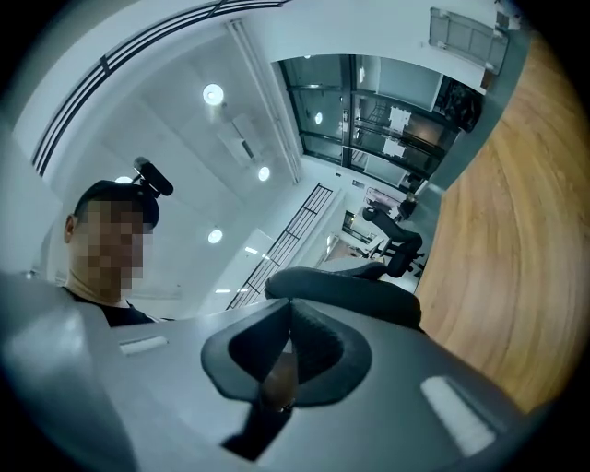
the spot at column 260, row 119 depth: 3.3 m
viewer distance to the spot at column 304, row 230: 4.8 m
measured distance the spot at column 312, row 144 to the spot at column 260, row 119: 1.8 m
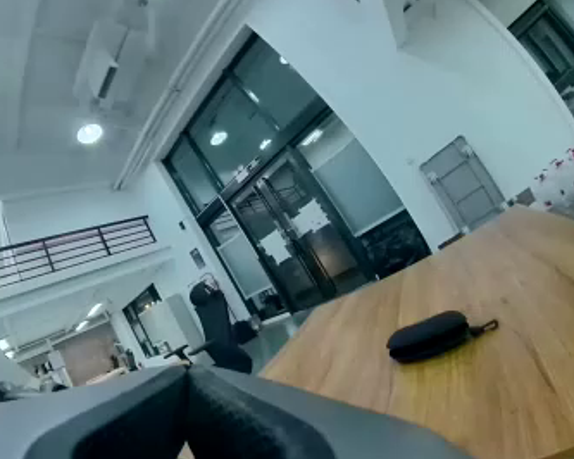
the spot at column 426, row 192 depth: 2.8 m
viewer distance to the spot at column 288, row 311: 4.3 m
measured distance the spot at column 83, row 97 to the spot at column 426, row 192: 4.9 m
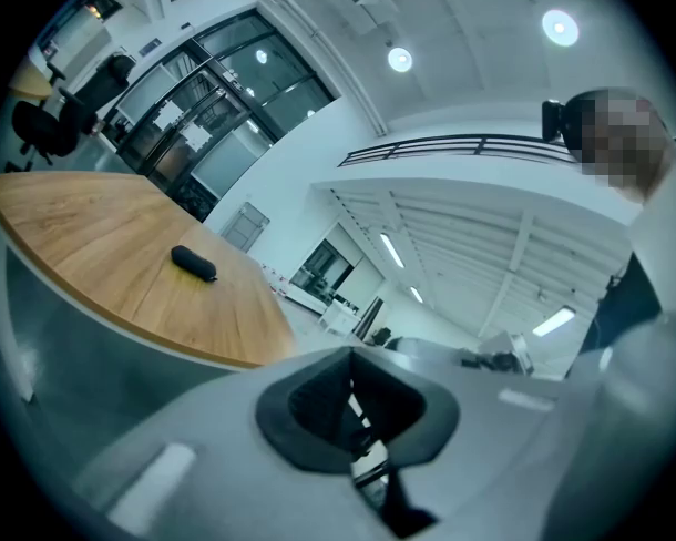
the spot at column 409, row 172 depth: 1.4 m
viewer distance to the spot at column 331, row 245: 4.2 m
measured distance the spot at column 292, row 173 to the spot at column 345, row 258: 2.6 m
